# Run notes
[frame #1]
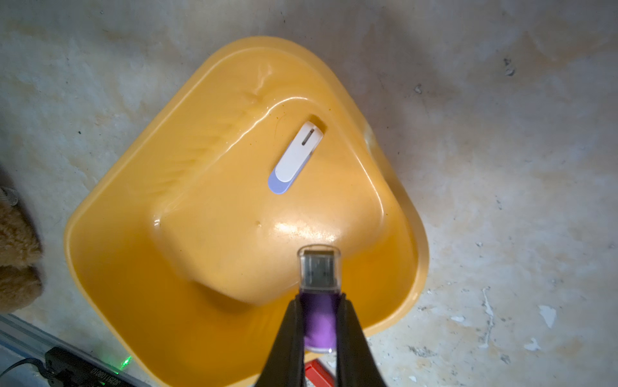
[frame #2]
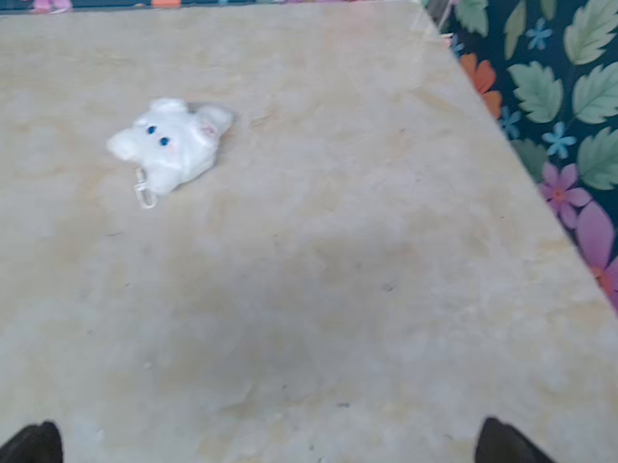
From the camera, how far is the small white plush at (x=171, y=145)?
The depth is 13.2 inches.
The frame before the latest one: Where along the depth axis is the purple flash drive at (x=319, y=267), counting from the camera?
The purple flash drive at (x=319, y=267) sits about 3.1 inches away.
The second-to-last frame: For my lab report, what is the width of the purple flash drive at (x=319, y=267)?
About 0.5 inches across.
